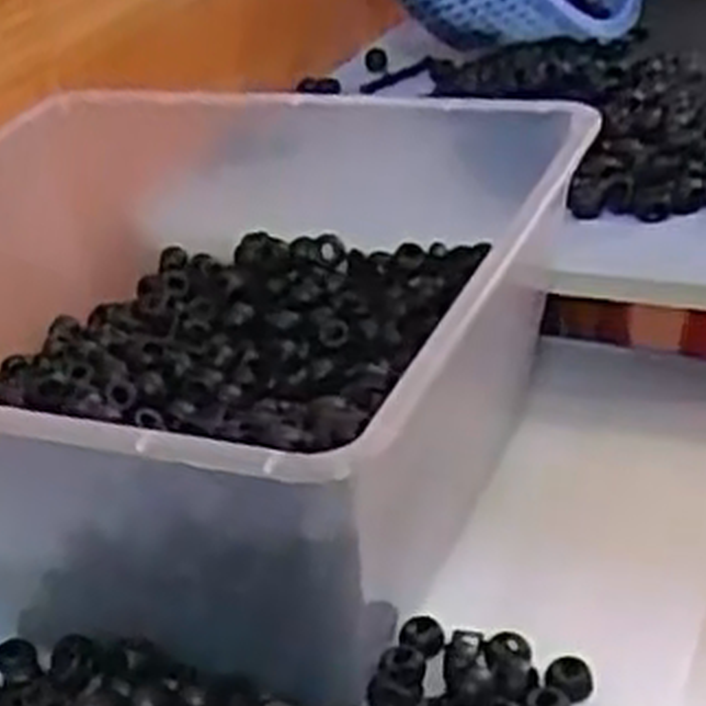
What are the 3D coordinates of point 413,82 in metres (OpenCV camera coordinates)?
(0.042, -0.199, 0.977)

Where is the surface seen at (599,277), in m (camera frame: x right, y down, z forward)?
(0.118, -0.034, 0.630)

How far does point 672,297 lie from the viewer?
24.65 inches

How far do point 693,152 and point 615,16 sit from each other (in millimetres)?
274

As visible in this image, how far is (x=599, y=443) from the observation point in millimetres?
613

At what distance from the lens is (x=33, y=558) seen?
17.74 inches

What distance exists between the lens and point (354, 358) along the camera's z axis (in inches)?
24.05

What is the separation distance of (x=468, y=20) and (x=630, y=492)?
439 mm

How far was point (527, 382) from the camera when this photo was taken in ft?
2.12

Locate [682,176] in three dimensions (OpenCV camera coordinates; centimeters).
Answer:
(17.0, -8.9, 69.3)

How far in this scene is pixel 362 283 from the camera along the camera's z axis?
2.115 feet

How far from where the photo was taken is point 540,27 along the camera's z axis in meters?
0.91

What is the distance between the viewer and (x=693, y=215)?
0.67 meters

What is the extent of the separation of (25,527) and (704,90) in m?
0.53

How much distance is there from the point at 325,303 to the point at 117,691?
25.8 cm

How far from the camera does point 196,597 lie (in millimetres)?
436
